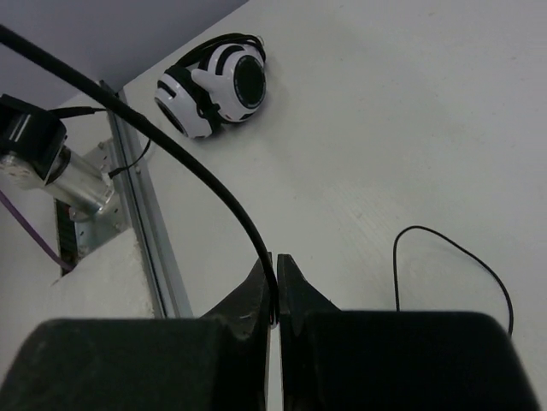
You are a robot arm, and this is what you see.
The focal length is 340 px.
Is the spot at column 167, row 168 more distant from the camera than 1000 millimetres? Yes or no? no
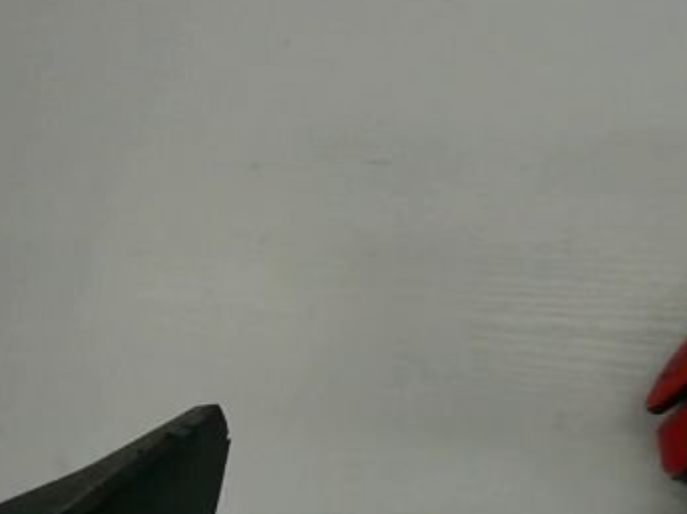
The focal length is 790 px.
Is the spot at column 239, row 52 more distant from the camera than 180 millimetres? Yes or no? yes
